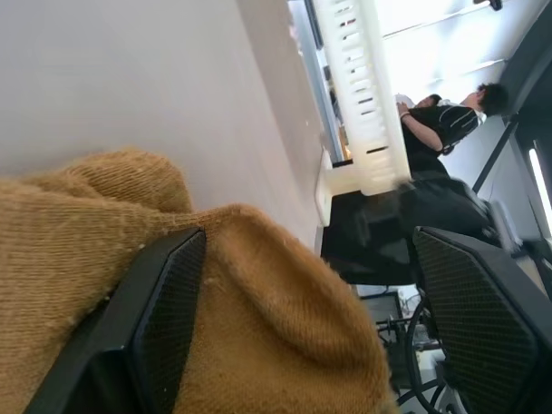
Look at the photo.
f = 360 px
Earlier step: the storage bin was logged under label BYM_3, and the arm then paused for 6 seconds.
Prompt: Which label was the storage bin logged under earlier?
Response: BYM_3

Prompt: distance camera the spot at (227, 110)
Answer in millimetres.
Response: Roughly 215 millimeters

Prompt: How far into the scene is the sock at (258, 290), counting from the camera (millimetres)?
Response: Roughly 100 millimeters

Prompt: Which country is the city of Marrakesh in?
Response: Morocco

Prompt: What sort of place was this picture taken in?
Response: It's an indoor room with a pale, smooth surface in front and people in the background.

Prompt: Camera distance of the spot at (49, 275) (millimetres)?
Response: Roughly 65 millimeters

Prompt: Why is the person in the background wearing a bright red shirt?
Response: The shirt is black, not red.

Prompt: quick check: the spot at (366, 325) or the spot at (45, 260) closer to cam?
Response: The spot at (45, 260)

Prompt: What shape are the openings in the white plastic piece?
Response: Narrow, elongated slots

